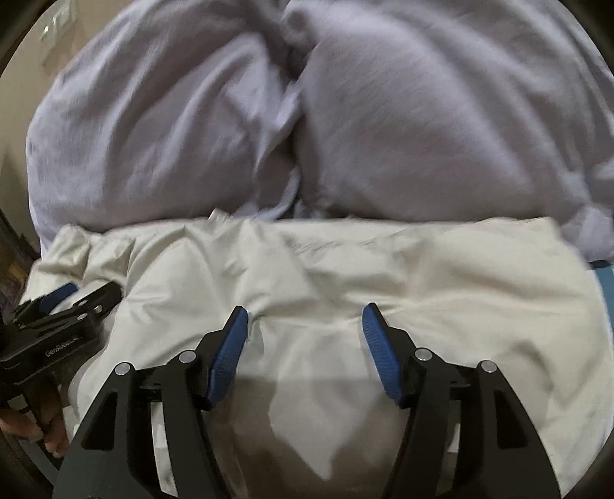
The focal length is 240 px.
Judging by depth only, is pixel <164, 194> nearer to the viewer than pixel <139, 307>?
Answer:
Nope
Give the depth of pixel <161, 380> relative to the camera. (Unit: millimetres) Leave out the unit.
Answer:
61
Pick the nearer of pixel <226, 328> and pixel <361, 149>.
Answer:
pixel <226, 328>
Determine the distance from pixel <361, 149> to pixel <226, 328>. (Unit: millimetres) Leave out the unit.
Answer:
138
how much farther is pixel <171, 91> compared to pixel <377, 61>
(Unit: millimetres) Leave out the unit.
Answer:
37
How far from pixel <164, 194> is pixel <377, 61>, in millimetres? Leave out the unit.
Answer:
194
